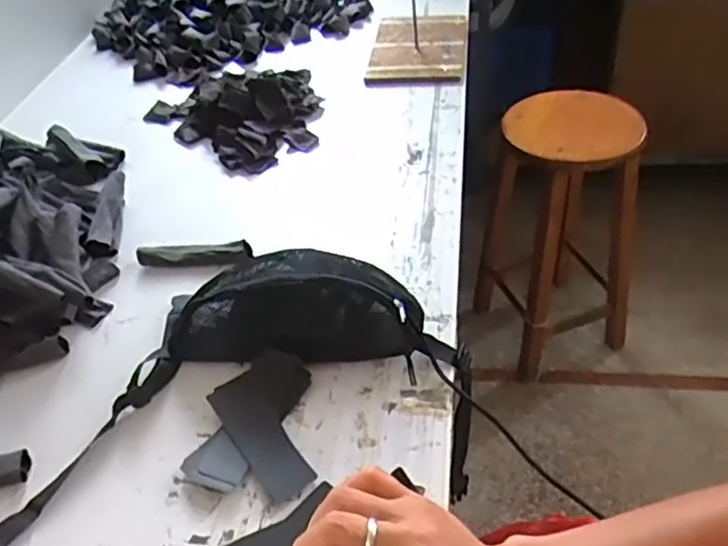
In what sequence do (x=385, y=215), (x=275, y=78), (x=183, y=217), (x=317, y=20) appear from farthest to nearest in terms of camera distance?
(x=317, y=20) > (x=275, y=78) > (x=183, y=217) > (x=385, y=215)

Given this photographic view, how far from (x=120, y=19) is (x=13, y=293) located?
0.923 m

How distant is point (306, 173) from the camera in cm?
102.2

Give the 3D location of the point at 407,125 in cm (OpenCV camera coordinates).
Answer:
(7.3, -24.9, 110.0)

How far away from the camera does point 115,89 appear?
4.189 feet

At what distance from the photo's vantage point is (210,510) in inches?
24.09

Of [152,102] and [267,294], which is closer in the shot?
[267,294]

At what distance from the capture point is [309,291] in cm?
72.4

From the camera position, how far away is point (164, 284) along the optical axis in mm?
851

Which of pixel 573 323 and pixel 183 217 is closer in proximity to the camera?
pixel 183 217

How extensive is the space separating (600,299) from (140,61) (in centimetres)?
137.7

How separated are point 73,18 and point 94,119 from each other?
1.124 ft

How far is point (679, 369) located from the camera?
5.471 feet

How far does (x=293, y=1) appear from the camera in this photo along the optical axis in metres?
1.438

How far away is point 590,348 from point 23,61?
1480mm

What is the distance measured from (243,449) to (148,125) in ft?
2.401

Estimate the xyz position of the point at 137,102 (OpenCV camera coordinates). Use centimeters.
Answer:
(-42.7, -32.2, 123.3)

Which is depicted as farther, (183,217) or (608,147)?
(608,147)

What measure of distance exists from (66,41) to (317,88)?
0.593m

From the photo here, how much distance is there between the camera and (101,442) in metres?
0.678

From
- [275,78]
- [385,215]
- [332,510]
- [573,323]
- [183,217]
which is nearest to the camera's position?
[332,510]

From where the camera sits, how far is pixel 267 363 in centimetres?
71.7

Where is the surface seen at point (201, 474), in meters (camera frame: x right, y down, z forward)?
(-0.158, 0.196, 0.635)
